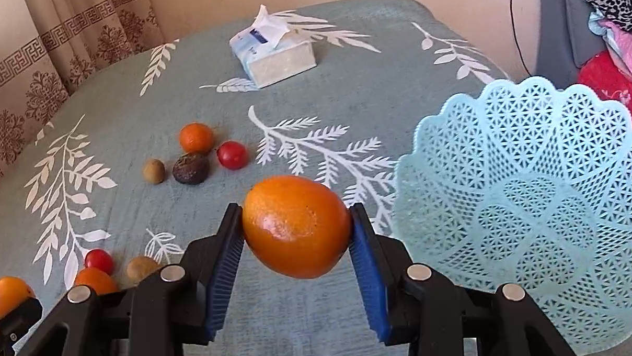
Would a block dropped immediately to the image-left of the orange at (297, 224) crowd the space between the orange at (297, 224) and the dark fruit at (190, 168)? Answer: Yes
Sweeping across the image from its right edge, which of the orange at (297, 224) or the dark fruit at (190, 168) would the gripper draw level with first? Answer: The orange
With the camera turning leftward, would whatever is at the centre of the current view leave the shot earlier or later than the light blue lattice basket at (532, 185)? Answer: Later
